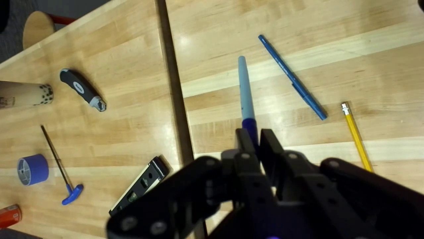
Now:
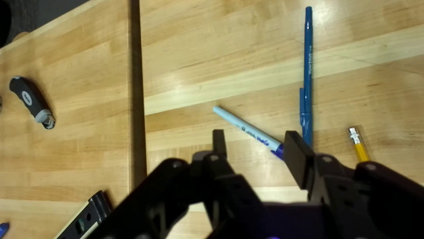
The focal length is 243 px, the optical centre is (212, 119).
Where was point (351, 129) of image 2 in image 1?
[342, 104]
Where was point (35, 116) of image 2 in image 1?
[89, 102]
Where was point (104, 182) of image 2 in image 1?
[157, 150]
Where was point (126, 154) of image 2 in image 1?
[172, 128]
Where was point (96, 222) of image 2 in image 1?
[157, 179]
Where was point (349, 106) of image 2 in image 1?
[342, 87]
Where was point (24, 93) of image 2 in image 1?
[75, 83]
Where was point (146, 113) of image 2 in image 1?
[184, 96]
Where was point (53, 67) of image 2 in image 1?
[95, 59]
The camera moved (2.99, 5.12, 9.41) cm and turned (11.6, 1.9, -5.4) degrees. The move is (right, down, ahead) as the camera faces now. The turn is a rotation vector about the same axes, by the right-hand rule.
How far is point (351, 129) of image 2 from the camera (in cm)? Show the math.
Match in image 1: (342, 104)
Lens distortion: small
Without the rotation = (342, 104) rotated by (-11.6, -1.9, 5.4) degrees = (332, 165)
Shift in y = 165 − 129 = 36 px
Pixels from centre = 165 − 119 = 46 px
Depth = (focal length × move down − pixels from centre × move ahead) / shift = (243 × 5.12 − 46 × 9.41) / 36 = (1244.16 − 432.86) / 36 = 811.3 / 36 = 22.5 cm
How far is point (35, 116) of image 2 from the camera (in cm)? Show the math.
Match in image 1: (89, 102)
Lens distortion: small
Without the rotation = (89, 102) rotated by (-11.6, -1.9, 5.4) degrees = (78, 139)
Shift in x = 78 − 35 = 43 px
Pixels from centre = 78 − 212 = -134 px
Depth = (focal length × move right − pixels from centre × move ahead) / shift = (243 × 2.99 − (-134) × 9.41) / 43 = (726.57 − (-1260.94)) / 43 = 1987.51 / 43 = 46.2 cm
